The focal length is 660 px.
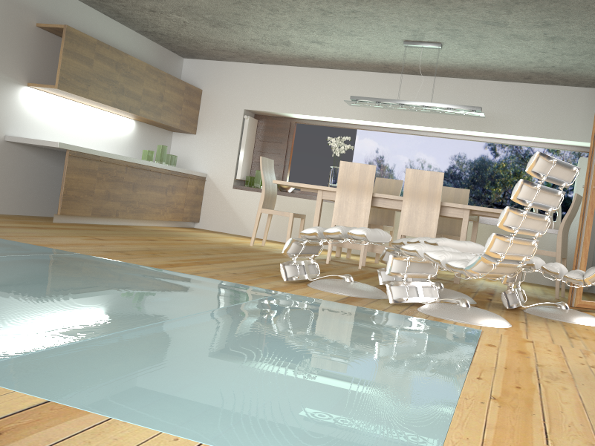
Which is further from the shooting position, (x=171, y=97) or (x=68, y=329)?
(x=171, y=97)

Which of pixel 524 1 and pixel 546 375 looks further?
pixel 524 1

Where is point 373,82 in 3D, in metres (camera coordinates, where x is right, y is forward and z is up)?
(1.01, 8.77, 1.89)

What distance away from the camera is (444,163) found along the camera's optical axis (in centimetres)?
888

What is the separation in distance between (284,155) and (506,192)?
3.12m

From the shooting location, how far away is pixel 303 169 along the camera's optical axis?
9.50m

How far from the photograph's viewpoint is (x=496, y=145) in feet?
28.5

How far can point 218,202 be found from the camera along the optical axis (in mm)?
9435

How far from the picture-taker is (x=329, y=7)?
20.5 ft

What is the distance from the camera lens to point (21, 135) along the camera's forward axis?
680 cm

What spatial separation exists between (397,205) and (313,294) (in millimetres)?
2837

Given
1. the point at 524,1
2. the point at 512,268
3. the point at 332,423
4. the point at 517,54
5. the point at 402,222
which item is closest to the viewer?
the point at 332,423

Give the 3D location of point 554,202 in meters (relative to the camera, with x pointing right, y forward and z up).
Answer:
(1.46, 3.76, 0.11)

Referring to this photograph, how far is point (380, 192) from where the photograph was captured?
8.07 meters

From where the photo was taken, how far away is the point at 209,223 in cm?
947

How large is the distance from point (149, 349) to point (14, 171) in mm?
5416

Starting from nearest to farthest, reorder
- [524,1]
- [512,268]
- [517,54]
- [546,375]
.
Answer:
[546,375] → [512,268] → [524,1] → [517,54]

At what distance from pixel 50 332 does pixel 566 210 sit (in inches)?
299

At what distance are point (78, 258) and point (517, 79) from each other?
19.8ft

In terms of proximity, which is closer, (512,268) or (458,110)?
(512,268)

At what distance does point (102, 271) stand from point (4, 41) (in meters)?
3.87

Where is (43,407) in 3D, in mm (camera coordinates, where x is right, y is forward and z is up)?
(-541, 1412, -392)

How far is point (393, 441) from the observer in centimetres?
152
